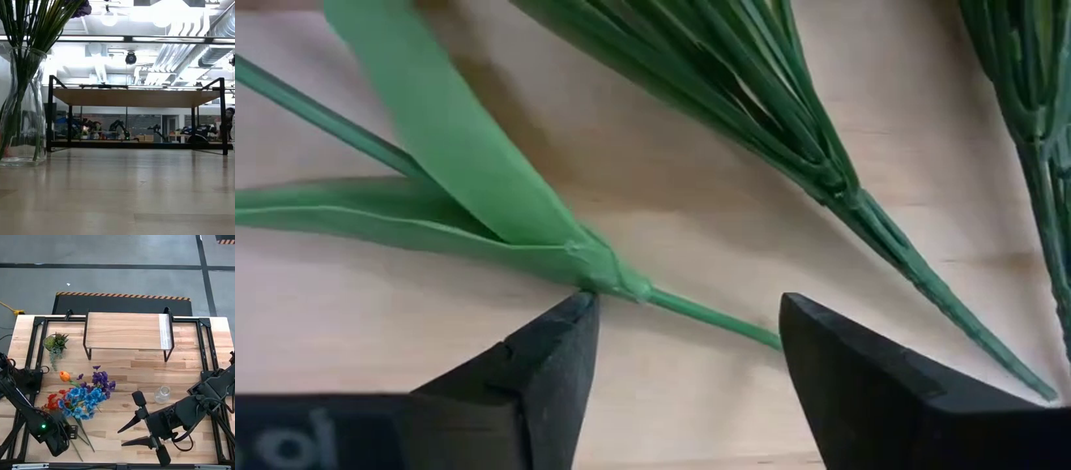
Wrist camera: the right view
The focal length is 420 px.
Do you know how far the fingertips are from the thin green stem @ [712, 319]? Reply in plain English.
From the fingertips, the distance to the thin green stem @ [712, 319] comes to 1.0 cm.
